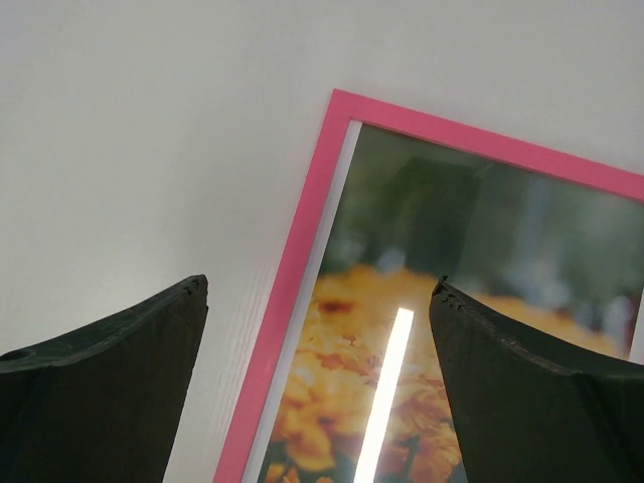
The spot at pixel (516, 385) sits 3.3 in from the camera.
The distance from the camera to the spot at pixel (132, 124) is 13.6 in.
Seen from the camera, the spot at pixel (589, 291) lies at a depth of 12.9 in.
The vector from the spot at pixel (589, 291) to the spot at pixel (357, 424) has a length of 8.7 in.
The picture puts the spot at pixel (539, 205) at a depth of 13.2 in.
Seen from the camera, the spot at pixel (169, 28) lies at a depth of 13.9 in.
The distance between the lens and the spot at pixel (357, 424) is 12.5 in.
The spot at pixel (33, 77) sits 13.9 in from the camera.
